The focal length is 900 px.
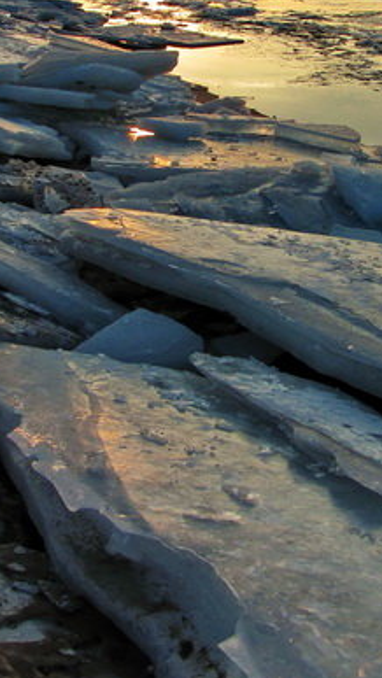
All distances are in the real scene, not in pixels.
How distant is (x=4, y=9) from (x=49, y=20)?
2.26ft

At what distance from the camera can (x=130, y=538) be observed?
5.29ft

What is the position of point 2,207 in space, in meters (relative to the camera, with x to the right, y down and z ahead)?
(-0.73, -0.51, 3.53)

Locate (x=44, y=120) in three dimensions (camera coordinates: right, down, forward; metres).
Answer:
(-0.91, -1.35, 5.51)

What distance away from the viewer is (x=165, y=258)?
8.61ft

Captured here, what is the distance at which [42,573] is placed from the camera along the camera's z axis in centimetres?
168

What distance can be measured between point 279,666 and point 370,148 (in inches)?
166

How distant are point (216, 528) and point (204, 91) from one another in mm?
6363

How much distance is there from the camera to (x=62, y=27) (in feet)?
35.8

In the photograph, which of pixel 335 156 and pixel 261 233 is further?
pixel 335 156

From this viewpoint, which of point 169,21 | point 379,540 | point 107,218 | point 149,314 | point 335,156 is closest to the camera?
point 379,540

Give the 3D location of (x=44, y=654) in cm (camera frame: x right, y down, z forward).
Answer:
(-22, 47, 149)

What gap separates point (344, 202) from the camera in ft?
12.4

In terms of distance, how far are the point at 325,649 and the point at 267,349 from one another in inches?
46.6

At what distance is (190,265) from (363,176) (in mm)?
1483

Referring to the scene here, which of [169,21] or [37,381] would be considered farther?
[169,21]

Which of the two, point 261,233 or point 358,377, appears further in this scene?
point 261,233

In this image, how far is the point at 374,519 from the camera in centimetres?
172

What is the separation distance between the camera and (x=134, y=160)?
4652 mm

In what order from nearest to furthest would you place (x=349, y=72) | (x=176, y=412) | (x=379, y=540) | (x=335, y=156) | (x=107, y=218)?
(x=379, y=540)
(x=176, y=412)
(x=107, y=218)
(x=335, y=156)
(x=349, y=72)

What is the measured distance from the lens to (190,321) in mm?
2755

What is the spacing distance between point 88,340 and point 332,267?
0.76m

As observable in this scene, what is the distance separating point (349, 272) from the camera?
2.67m
